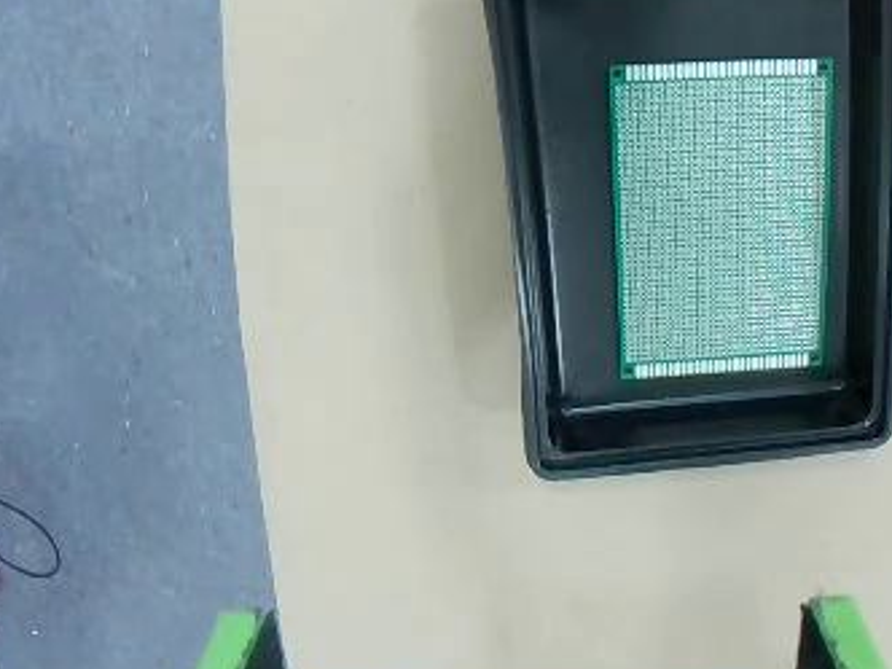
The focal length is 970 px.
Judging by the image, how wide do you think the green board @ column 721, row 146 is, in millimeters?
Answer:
About 80 millimeters
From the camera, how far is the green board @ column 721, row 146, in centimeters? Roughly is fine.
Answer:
About 34 centimeters
